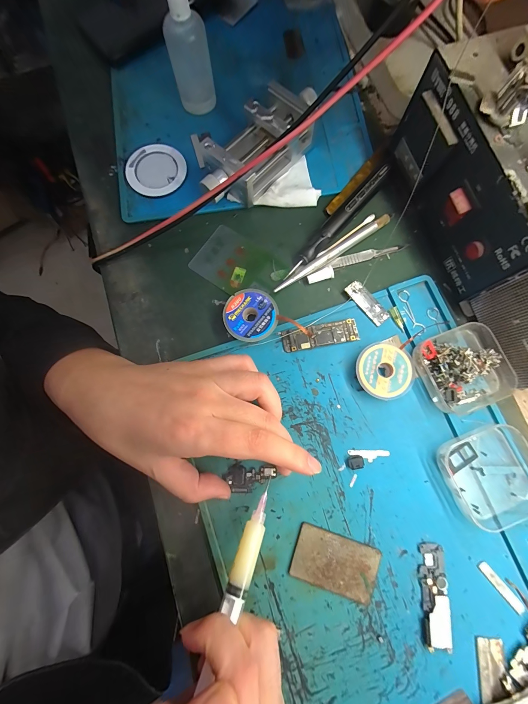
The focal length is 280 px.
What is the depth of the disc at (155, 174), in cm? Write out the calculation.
Edge pixels: (124, 171), (187, 171)
Actual size across the line of sight ≈ 6.0 cm
Size in the image = 187 - 124 = 63 px
Depth = focal length * actual size / size in the image = 280 * 6.0 / 63 = 26.7 cm
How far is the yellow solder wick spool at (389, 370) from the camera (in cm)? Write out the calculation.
Edge pixels: (355, 370), (415, 370)
Actual size across the line of sight ≈ 4.9 cm
Size in the image = 415 - 355 = 60 px
Depth = focal length * actual size / size in the image = 280 * 4.9 / 60 = 22.9 cm
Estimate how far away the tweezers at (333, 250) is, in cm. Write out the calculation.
Edge pixels: (274, 293), (388, 215)
Actual size across the line of sight ≈ 12.4 cm
Size in the image = sqrt((388 - 274)^2 + (293 - 215)^2) = 138 px
Depth = focal length * actual size / size in the image = 280 * 12.4 / 138 = 25.2 cm
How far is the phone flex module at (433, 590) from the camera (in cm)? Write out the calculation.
Edge pixels: (430, 542), (441, 651)
Actual size across the line of sight ≈ 7.8 cm
Size in the image = sqrt((441 - 430)^2 + (651 - 542)^2) = 110 px
Depth = focal length * actual size / size in the image = 280 * 7.8 / 110 = 19.9 cm
